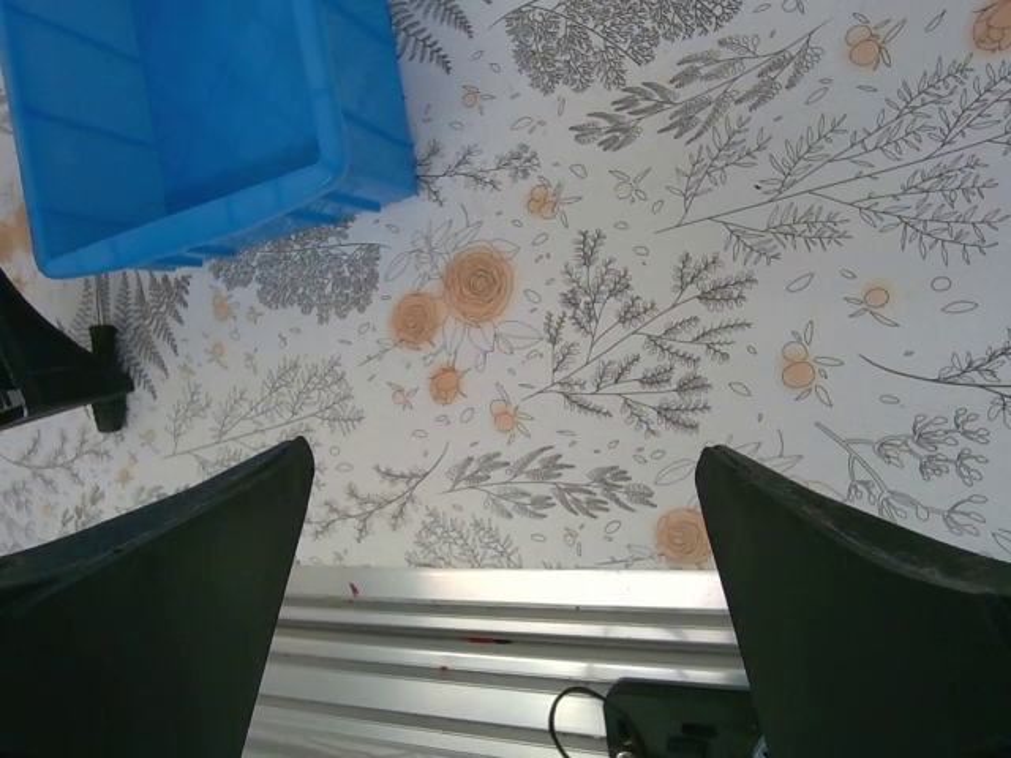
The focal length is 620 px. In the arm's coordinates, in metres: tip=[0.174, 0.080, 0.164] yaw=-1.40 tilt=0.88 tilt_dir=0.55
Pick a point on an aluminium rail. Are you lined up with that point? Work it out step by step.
Aluminium rail: at (506, 648)
Spot straight below the gripper: (640, 397)
Gap right in the picture ≈ -0.071 m
Gap up in the picture ≈ -0.140 m
Picture right, in the arm's axes = (cos(yaw), sin(yaw)) = (cos(-1.40), sin(-1.40)) = (0.170, -0.985)
Picture up, in the arm's axes = (-sin(yaw), cos(yaw)) = (0.985, 0.170)
Move = gap right · picture right + gap up · picture up = -0.071 · (0.170, -0.985) + (-0.140) · (0.985, 0.170) = (-0.150, 0.046) m
Goal = tip + move = (0.174, 0.080) + (-0.150, 0.046) = (0.024, 0.126) m
Length of the move = √((-0.150)² + 0.046²) = 0.157 m
Lined up (within 0.02 m)? 0.157 ≥ 0.02, so no
